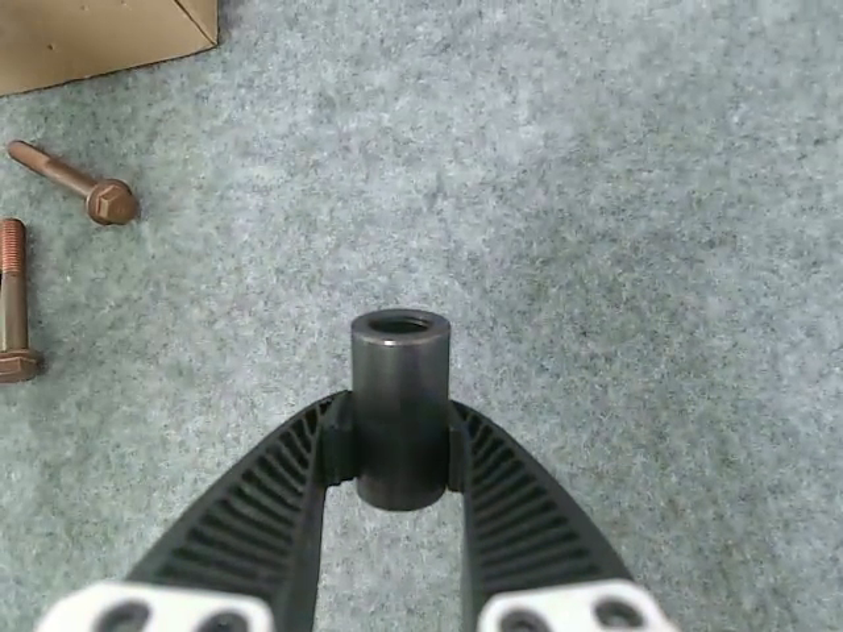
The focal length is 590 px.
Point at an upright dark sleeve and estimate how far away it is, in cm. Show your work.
Position in the image: (399, 395)
Edges: (400, 308), (400, 510)
Span in pixels = 510 - 308 = 202 px
True span ≈ 4.3 cm
Depth = focal length * true span / span in pixels = 590 * 4.3 / 202 = 12.6 cm
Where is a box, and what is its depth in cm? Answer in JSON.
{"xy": [92, 34], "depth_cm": 25.3}
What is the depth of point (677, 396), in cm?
21.2
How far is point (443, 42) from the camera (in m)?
0.257
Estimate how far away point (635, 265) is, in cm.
22.4
